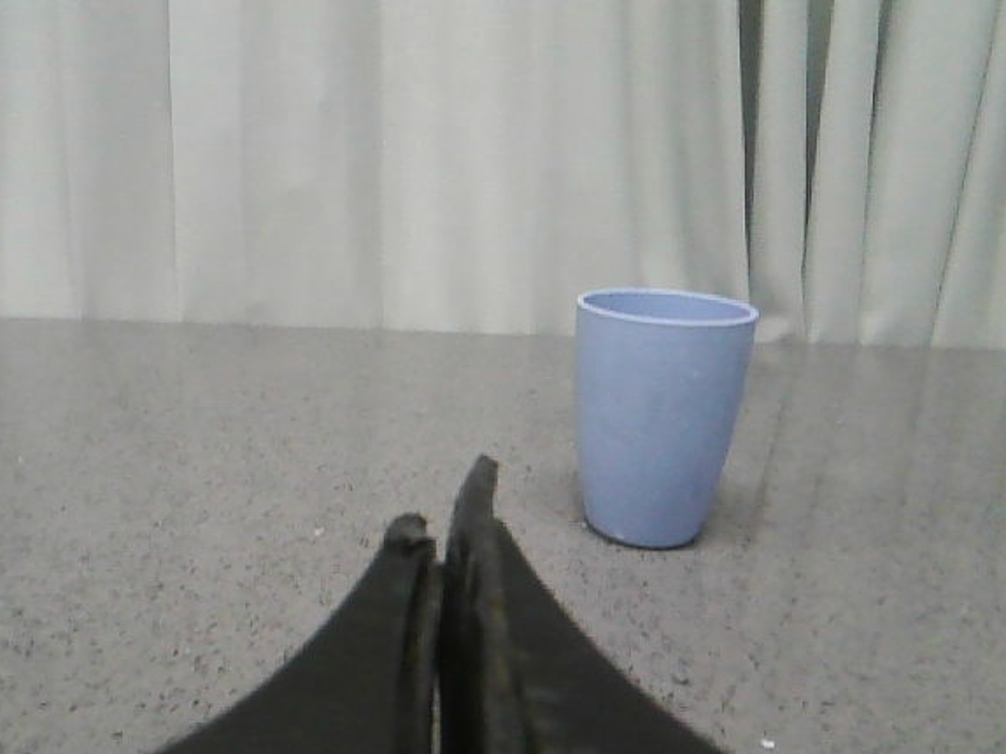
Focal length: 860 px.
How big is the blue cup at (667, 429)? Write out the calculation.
True size ≈ 12.2 cm
Opposite edges: (667, 291), (667, 546)
Size in pixels = 546 − 291 = 255 px
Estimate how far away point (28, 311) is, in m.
0.78
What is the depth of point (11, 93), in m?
0.73
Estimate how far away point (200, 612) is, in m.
0.32
